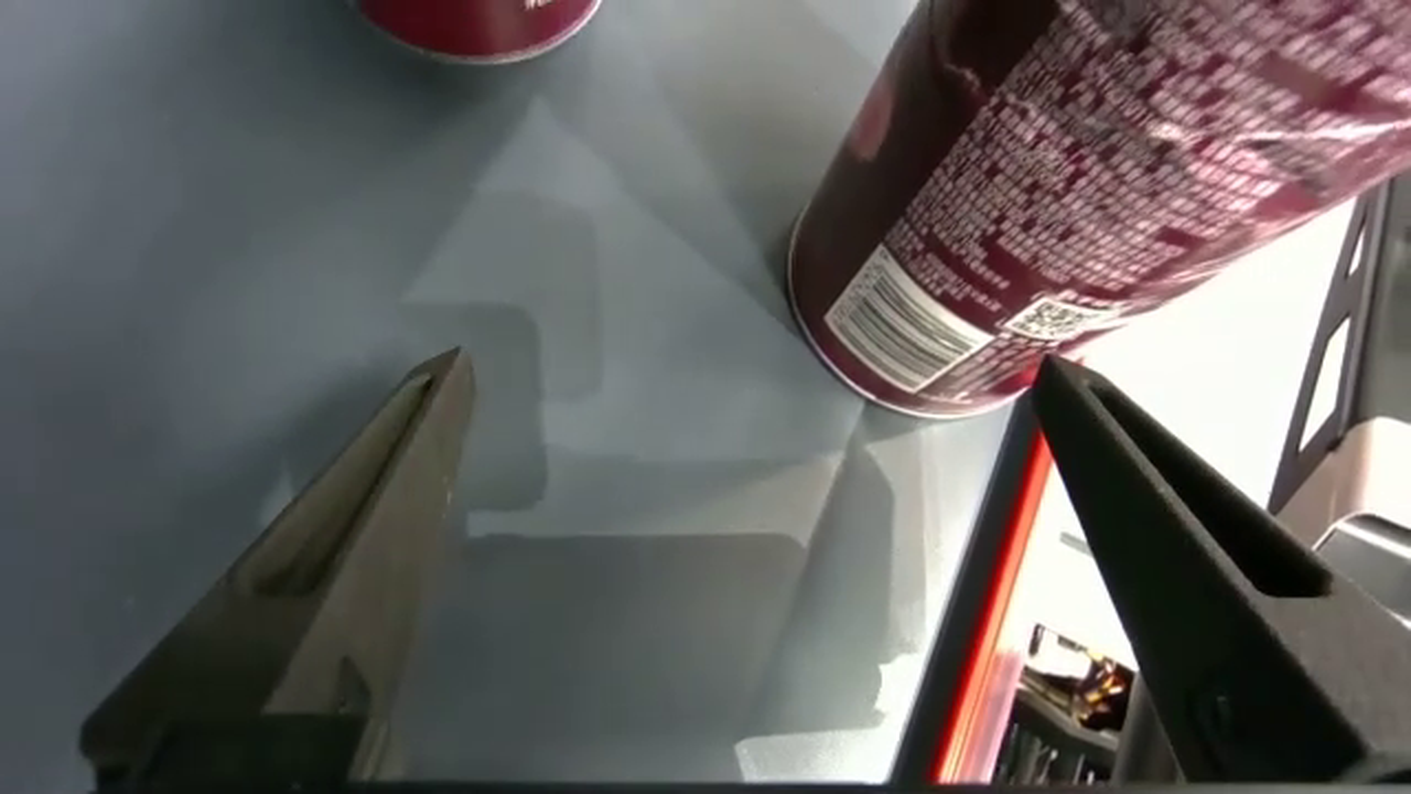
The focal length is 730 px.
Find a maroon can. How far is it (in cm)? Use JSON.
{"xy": [1094, 142], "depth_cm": 8.9}
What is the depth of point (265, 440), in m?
0.149
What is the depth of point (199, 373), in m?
0.152
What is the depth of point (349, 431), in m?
0.152
